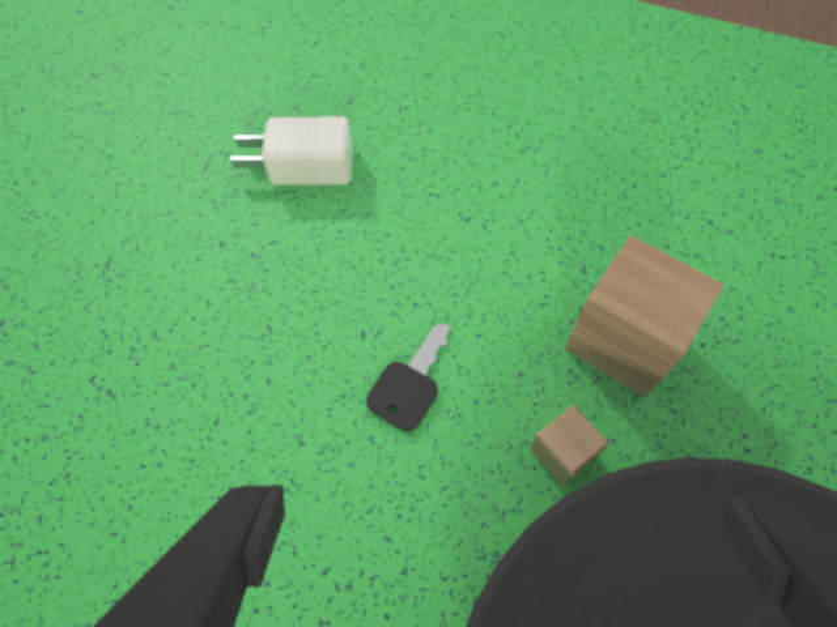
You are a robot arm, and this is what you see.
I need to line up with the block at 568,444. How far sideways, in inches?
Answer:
1.4 inches right
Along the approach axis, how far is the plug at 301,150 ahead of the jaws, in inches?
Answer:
approximately 8.3 inches
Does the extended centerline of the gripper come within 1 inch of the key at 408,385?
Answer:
no
